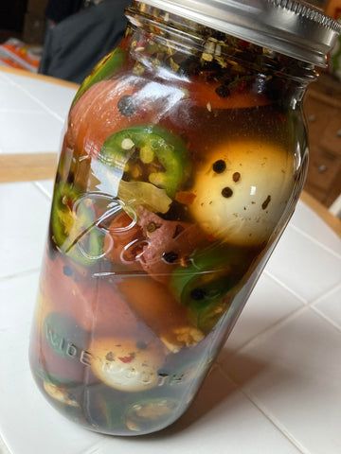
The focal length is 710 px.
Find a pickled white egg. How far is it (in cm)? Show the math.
Pixel: (243, 191)
Edge pixels: (212, 235), (276, 144)
Apparent size = √((276 - 212)² + (235 - 144)²) = 111 px
Actual size ≈ 4.8 cm
Depth = focal length · actual size / apparent size = 710 · 4.8 / 111 = 30.7 cm
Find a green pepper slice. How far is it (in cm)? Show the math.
Pixel: (150, 156)
Edge pixels: (105, 142), (189, 170)
Apparent size = √((189 - 105)² + (170 - 142)²) = 89 px
Actual size ≈ 3.7 cm
Depth = focal length · actual size / apparent size = 710 · 3.7 / 89 = 29.5 cm
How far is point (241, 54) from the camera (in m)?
0.290
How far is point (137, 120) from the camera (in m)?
0.297
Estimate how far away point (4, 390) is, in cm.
38.3
